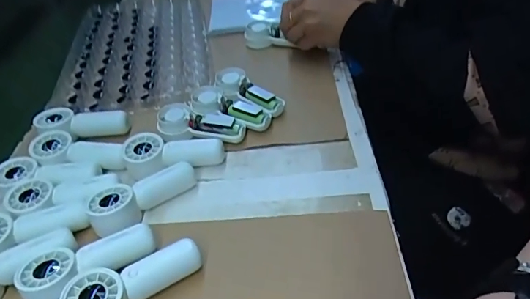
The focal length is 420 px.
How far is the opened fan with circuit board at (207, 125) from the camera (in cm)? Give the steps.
Endpoints: (157, 121), (245, 125)
True size ≈ 10.7 cm
Size in pixels = sqrt((245 - 157)^2 + (125 - 121)^2) = 88 px
Distance from the camera = focal length * true size / size in pixels = 420 * 10.7 / 88 = 51.1 cm
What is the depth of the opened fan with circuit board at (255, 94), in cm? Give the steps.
Endpoints: (215, 74), (285, 107)
True size ≈ 10.1 cm
Size in pixels = sqrt((285 - 215)^2 + (107 - 74)^2) = 77 px
Distance from the camera = focal length * true size / size in pixels = 420 * 10.1 / 77 = 55.1 cm
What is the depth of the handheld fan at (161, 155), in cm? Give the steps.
Endpoints: (123, 160), (222, 141)
True size ≈ 11.4 cm
Size in pixels = sqrt((222 - 123)^2 + (160 - 141)^2) = 101 px
Distance from the camera = focal length * true size / size in pixels = 420 * 11.4 / 101 = 47.4 cm
